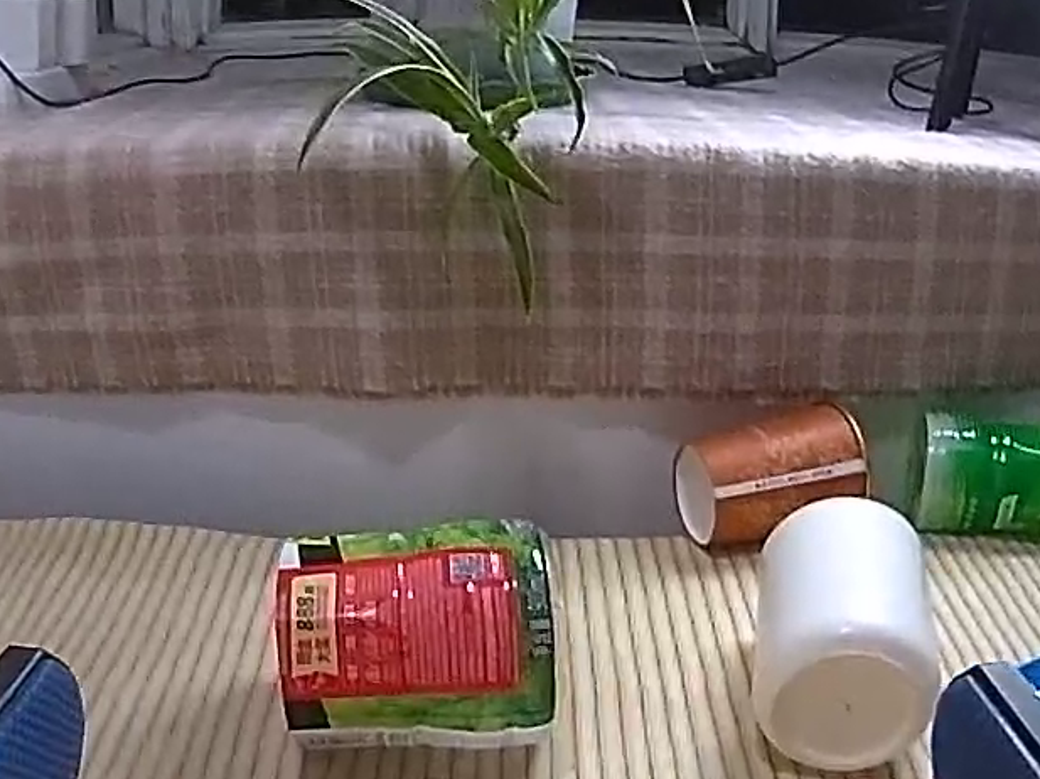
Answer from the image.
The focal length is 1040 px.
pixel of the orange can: (772, 467)
